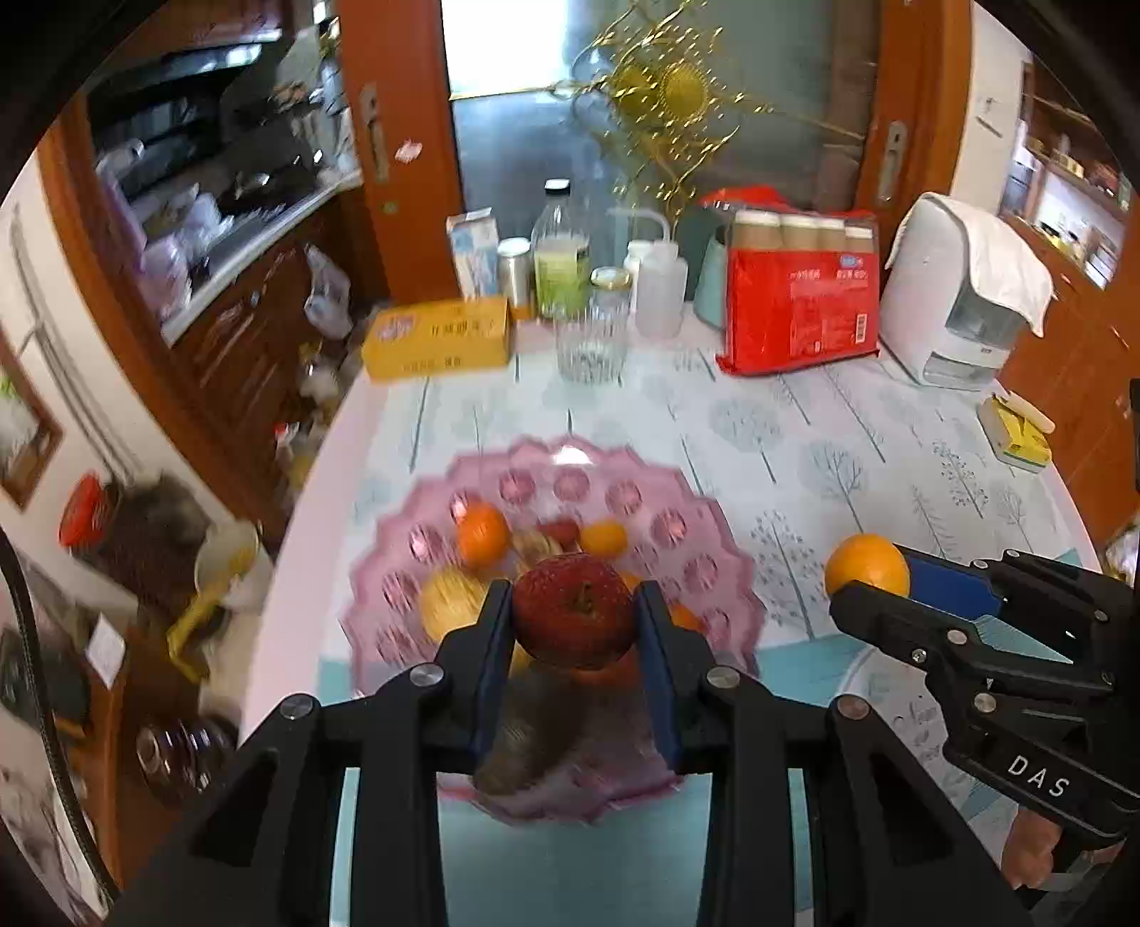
- What's the grasp width for the red fruit seen at 571,606 (mm)? Just the number.
= 32
- Tell me the distance from the viewpoint to the red fruit seen at 571,606. Answer in mm. Just the number.
= 108
- For the pink scalloped tray and the red package, whose distance to the camera is larger?
= red package
